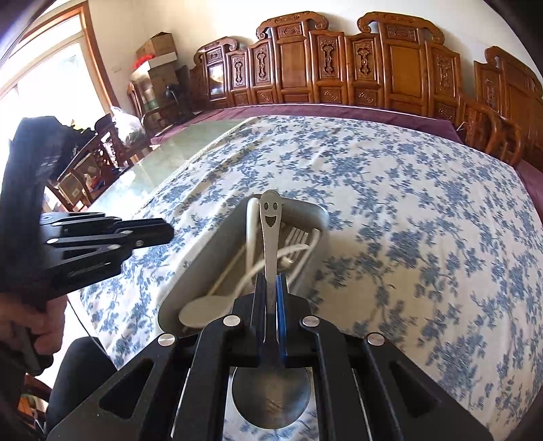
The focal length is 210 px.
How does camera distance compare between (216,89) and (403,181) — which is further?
(216,89)

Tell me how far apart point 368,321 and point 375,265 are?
0.074 m

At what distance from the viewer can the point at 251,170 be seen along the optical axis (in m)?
0.435

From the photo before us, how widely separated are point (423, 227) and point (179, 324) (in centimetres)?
35.4

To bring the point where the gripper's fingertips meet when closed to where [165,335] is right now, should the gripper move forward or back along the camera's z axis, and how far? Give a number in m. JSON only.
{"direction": "back", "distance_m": 0.062}

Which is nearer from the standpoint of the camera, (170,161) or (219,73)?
(170,161)

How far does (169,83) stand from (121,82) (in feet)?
2.016

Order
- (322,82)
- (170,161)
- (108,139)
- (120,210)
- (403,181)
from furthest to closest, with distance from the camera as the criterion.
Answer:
(108,139) → (322,82) → (170,161) → (120,210) → (403,181)

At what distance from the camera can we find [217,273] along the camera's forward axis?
26.3 cm

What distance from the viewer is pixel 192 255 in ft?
0.996

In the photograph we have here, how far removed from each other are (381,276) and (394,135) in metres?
0.434

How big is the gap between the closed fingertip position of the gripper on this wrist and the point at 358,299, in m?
0.134

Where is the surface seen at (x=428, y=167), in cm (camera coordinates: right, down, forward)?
(34.0, -13.2, 33.9)

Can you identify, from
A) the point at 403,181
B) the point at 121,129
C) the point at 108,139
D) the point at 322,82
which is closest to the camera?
the point at 403,181

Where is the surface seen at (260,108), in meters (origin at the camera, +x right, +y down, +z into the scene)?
(-0.065, -0.817, 1.244)

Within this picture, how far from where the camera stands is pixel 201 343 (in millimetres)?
64

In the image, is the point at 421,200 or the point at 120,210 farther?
the point at 120,210

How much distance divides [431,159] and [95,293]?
77.0cm

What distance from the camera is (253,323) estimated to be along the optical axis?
0.081 m

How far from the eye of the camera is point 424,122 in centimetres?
74.1

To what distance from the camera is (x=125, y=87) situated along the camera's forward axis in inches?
52.85

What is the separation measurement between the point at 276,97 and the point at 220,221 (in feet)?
4.232

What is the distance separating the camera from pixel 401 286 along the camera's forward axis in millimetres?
205

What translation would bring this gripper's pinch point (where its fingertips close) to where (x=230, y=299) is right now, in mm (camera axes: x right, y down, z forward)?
(-48, 47, 106)

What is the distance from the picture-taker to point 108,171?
968 mm

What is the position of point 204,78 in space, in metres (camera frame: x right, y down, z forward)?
(-0.584, -1.343, 1.438)

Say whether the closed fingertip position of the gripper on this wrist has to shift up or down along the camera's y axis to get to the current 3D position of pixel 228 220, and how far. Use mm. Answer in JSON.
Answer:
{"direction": "up", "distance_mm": 47}
